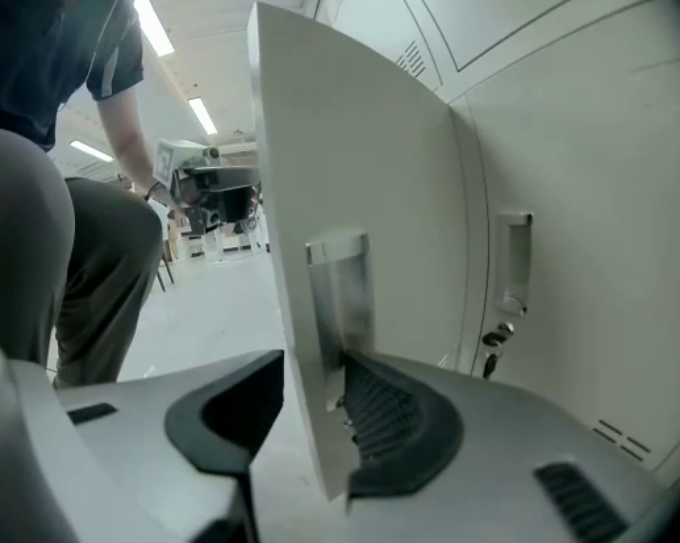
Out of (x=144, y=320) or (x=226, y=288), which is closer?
(x=144, y=320)

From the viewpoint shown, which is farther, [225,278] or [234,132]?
[234,132]

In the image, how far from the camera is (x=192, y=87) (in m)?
1.802

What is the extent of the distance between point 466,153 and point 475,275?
14.7 centimetres

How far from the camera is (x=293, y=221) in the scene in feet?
0.307

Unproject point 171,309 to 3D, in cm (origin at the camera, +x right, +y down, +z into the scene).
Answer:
(-93.6, 23.7, 88.5)

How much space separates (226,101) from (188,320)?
3863mm

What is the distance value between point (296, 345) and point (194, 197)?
270mm

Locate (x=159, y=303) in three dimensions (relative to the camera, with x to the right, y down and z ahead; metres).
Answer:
(-1.168, 0.235, 0.996)

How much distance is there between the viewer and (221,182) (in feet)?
0.699

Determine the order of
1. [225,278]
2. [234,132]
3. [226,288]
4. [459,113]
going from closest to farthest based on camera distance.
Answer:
[459,113] → [226,288] → [225,278] → [234,132]

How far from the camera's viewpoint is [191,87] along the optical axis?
1789 mm

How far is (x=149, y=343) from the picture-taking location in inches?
21.96

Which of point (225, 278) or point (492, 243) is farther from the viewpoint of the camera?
point (225, 278)

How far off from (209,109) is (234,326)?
4093 mm

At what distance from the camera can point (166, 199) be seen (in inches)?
9.80

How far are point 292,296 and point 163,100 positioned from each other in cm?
404.6

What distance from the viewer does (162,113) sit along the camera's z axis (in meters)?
1.905

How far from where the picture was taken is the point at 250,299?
3.303 ft

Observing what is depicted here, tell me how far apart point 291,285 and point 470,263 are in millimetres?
227

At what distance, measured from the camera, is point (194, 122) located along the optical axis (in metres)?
2.517

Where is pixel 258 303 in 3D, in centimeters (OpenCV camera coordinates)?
(-40.3, 16.3, 93.8)

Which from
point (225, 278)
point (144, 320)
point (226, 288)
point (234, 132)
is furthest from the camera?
point (234, 132)
